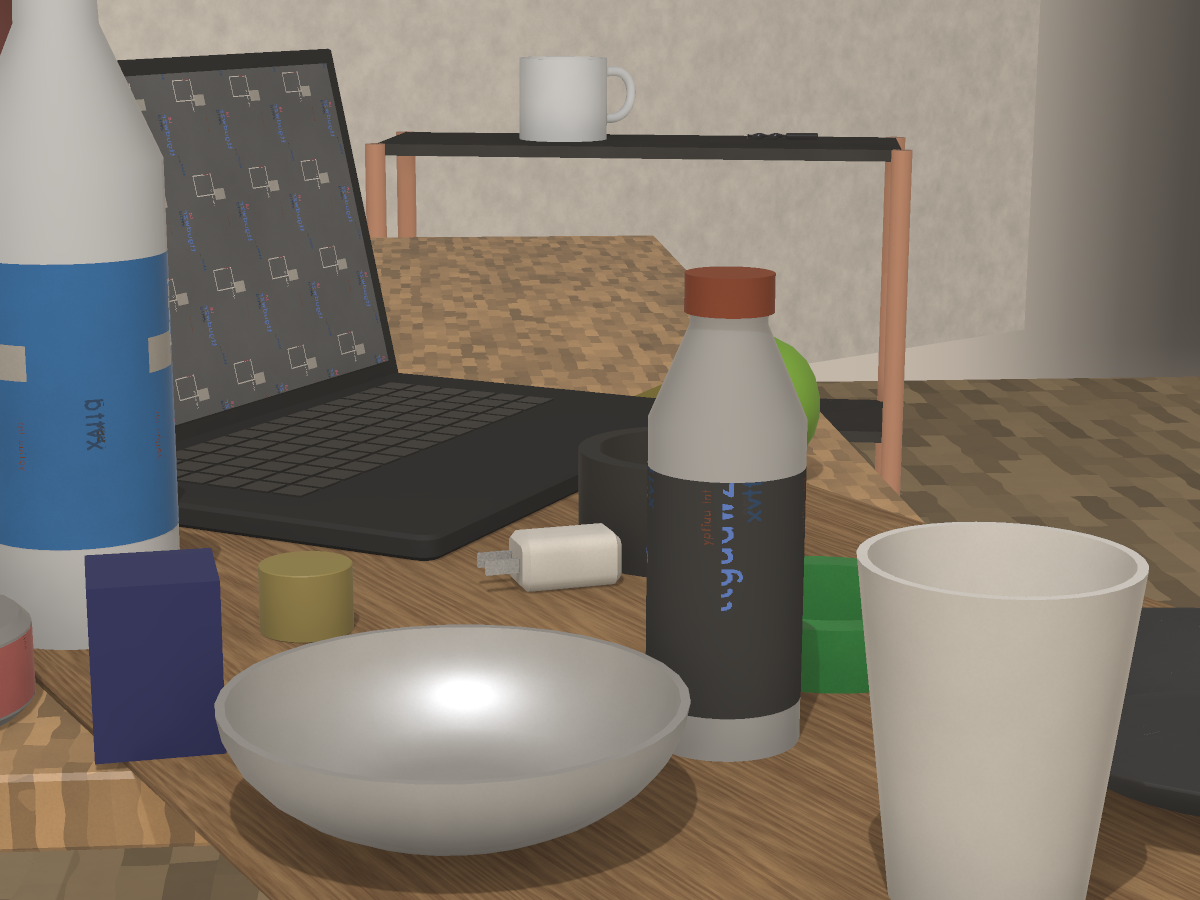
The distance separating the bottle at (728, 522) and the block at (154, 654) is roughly 19.4 centimetres.
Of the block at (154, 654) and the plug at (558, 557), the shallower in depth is the block.
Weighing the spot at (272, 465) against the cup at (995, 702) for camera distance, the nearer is the cup at (995, 702).
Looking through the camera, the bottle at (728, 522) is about 68.5 centimetres away.
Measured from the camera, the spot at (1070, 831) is 57.1 centimetres away.
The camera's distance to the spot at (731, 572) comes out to 68.9 centimetres.
